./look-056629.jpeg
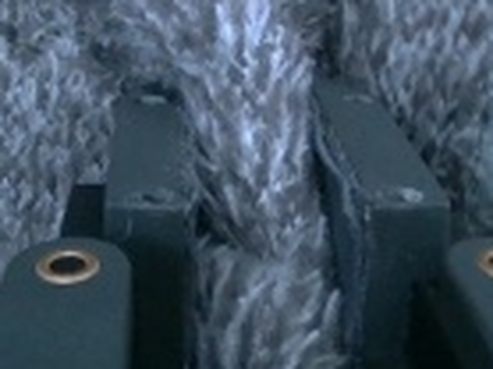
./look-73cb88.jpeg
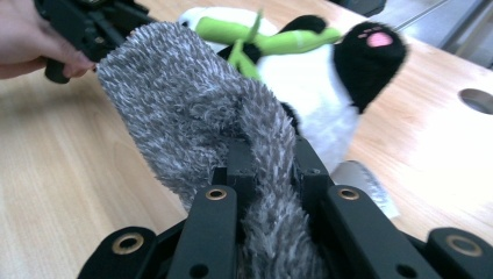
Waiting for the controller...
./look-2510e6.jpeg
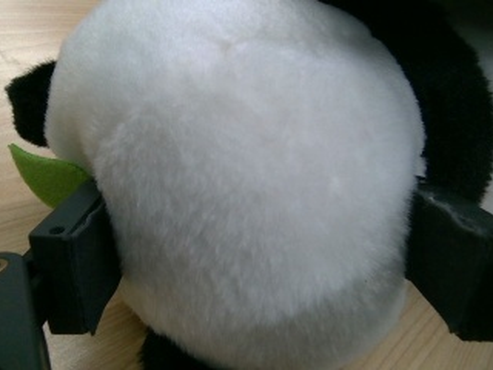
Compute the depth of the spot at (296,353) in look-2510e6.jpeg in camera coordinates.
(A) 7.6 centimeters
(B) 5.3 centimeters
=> (A) 7.6 centimeters
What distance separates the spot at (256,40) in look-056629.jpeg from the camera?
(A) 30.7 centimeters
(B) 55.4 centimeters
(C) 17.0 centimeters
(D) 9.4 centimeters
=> (D) 9.4 centimeters
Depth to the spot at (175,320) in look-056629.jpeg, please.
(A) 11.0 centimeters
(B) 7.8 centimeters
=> (B) 7.8 centimeters
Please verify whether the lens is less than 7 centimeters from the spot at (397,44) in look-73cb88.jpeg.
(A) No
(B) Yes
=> (A) No
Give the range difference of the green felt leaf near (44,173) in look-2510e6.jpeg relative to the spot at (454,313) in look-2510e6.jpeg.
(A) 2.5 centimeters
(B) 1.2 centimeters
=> (A) 2.5 centimeters
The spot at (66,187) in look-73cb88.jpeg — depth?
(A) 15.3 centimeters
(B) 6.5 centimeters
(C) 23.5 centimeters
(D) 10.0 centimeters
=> (C) 23.5 centimeters
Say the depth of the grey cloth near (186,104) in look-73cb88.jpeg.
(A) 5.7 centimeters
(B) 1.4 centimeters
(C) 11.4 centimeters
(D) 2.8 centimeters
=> (C) 11.4 centimeters
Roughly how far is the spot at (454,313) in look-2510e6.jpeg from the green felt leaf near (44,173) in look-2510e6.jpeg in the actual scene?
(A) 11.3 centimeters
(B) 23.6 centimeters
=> (A) 11.3 centimeters
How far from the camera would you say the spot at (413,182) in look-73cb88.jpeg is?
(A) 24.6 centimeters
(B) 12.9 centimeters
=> (A) 24.6 centimeters
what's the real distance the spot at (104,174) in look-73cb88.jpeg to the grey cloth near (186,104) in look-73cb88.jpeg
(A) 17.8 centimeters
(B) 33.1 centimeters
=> (A) 17.8 centimeters
